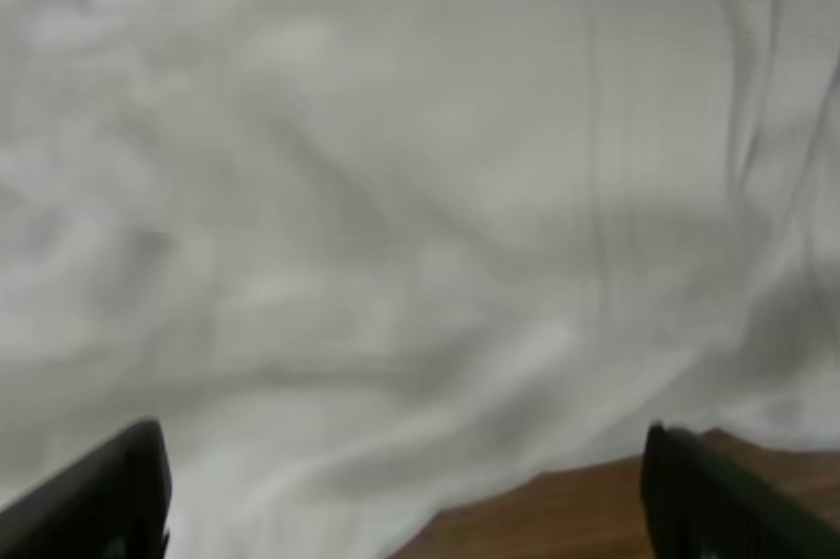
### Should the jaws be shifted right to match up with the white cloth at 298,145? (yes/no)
No.

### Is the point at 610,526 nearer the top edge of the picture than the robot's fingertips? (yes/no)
No.

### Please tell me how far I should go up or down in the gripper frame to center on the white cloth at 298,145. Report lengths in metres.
up 0.018

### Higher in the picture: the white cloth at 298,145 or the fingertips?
The white cloth at 298,145.

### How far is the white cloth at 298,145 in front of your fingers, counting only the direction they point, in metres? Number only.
0.079

